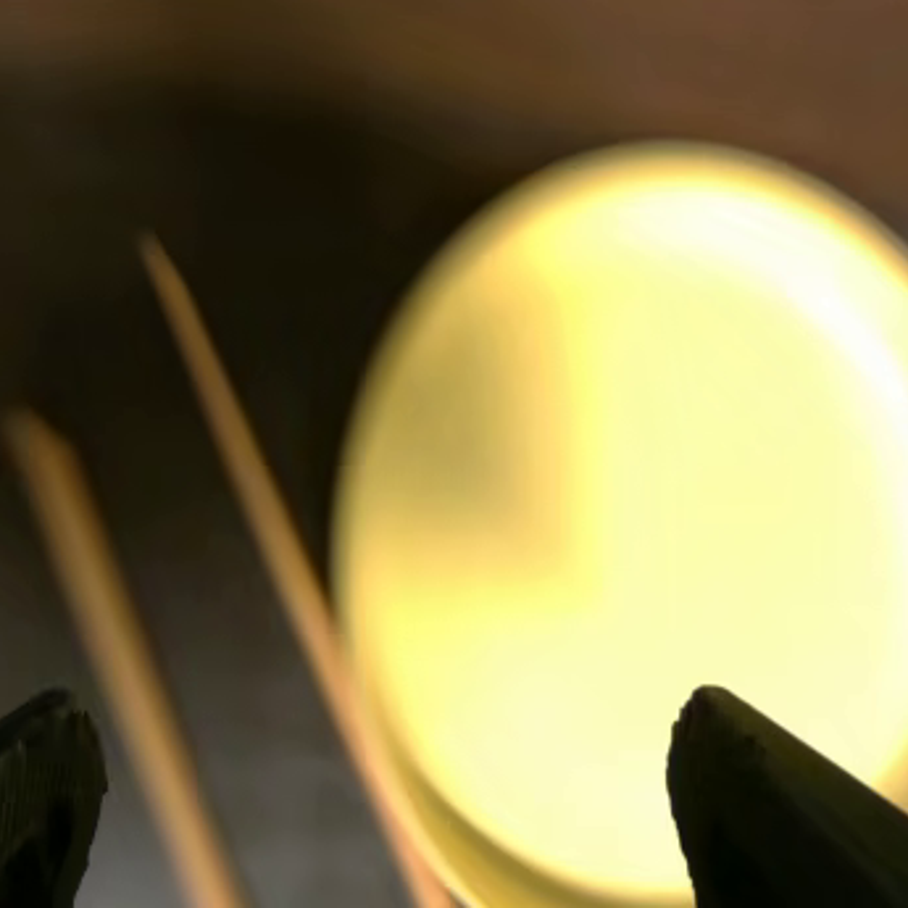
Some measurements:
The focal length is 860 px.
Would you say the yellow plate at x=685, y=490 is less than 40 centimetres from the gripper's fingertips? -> yes
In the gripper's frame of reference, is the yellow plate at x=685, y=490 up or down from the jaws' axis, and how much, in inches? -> down 1.5 inches
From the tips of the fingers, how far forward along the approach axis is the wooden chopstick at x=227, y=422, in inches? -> 4.1 inches
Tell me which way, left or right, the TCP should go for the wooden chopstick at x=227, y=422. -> left
